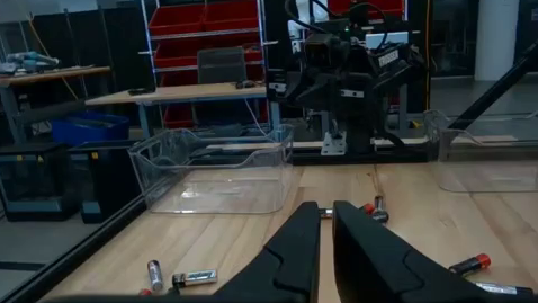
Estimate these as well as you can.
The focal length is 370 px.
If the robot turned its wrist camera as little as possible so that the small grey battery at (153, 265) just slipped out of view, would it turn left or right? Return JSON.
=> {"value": "right"}
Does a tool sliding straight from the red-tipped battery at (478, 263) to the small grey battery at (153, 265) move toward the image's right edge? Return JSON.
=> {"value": "no"}
